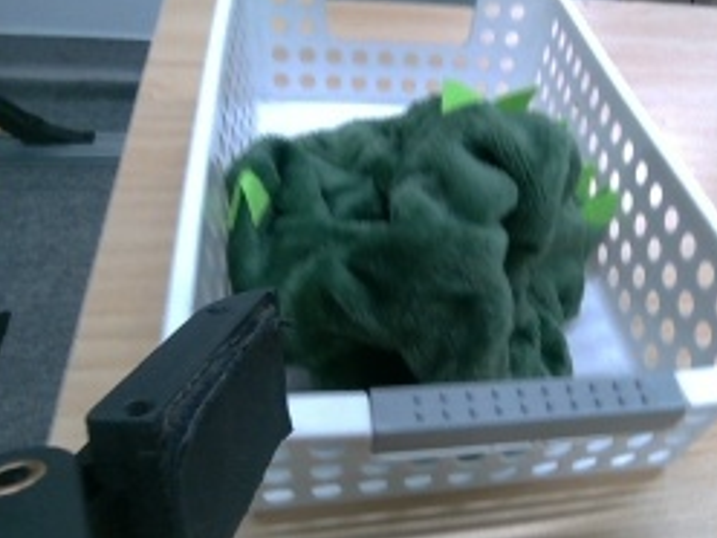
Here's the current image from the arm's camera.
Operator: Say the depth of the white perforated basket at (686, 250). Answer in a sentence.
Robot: It's roughly 8.2 inches from the lens.
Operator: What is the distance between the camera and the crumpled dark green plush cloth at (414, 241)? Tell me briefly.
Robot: Maybe 6.2 inches.
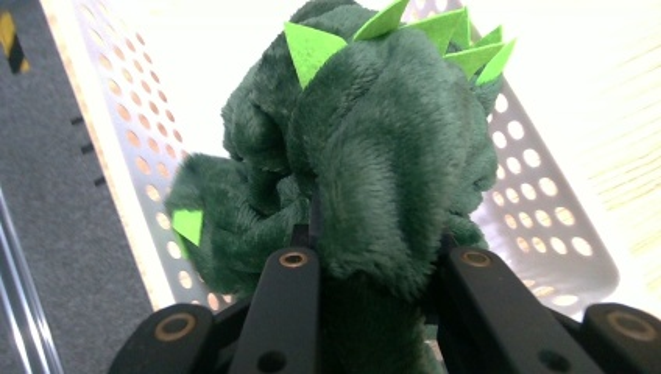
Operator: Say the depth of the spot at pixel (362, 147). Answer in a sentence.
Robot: It's roughly 2.7 inches from the lens.
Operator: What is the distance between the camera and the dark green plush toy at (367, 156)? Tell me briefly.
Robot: Maybe 2.7 inches.
